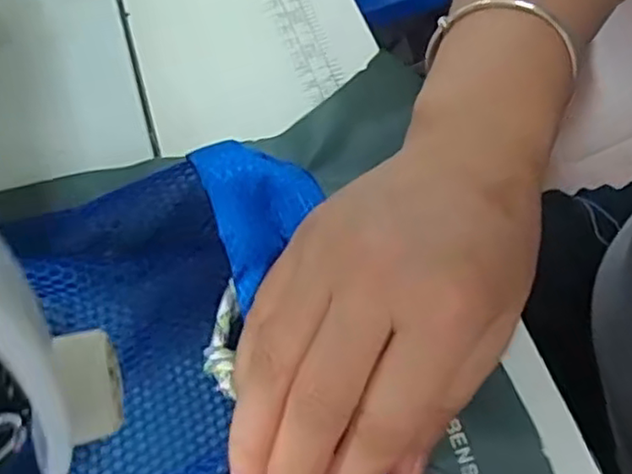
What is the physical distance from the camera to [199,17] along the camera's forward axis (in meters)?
0.343

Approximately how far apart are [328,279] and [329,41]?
17.1cm

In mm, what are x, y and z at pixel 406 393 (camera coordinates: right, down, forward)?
(26, 44, 203)

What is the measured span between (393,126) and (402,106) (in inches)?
0.42

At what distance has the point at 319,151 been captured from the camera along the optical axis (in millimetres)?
299

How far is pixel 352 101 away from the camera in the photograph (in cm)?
30.5

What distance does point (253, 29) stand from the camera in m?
0.349

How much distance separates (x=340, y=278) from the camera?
208mm

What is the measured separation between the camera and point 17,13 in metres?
0.329

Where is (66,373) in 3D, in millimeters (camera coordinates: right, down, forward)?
(-48, 26, 132)

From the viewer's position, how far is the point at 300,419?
21.0 cm

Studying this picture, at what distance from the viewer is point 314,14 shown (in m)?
0.352

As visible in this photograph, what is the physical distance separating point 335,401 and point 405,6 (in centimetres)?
56.6

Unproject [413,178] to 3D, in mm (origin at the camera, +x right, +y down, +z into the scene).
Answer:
(32, -20, 226)

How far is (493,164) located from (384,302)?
6.9 cm

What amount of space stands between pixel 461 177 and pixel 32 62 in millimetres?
239

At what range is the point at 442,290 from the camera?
202 mm

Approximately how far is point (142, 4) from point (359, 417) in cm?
23.9
